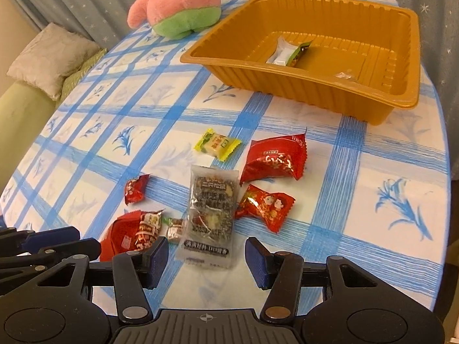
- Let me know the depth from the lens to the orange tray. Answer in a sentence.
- Looking through the camera, the orange tray is about 23.9 centimeters away.
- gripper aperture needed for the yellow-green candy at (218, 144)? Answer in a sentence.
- The width across the yellow-green candy at (218, 144) works out to 2.5 centimeters.
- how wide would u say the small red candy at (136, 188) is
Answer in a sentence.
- Measured across, the small red candy at (136, 188) comes to 2.4 centimeters.
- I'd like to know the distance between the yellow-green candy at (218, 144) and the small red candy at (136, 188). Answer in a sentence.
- Measured in 3D, the distance from the yellow-green candy at (218, 144) to the small red candy at (136, 188) is 10.2 centimeters.
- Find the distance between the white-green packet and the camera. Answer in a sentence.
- By my estimate, the white-green packet is 27.4 centimeters from the camera.
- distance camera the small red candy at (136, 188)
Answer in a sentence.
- From the viewpoint of this photo, the small red candy at (136, 188) is 26.3 centimeters away.
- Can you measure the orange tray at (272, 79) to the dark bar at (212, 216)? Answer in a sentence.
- Taking depth into account, the orange tray and the dark bar are 15.9 centimeters apart.
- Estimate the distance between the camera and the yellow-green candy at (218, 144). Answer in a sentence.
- From the lens, the yellow-green candy at (218, 144) is about 25.2 centimeters away.
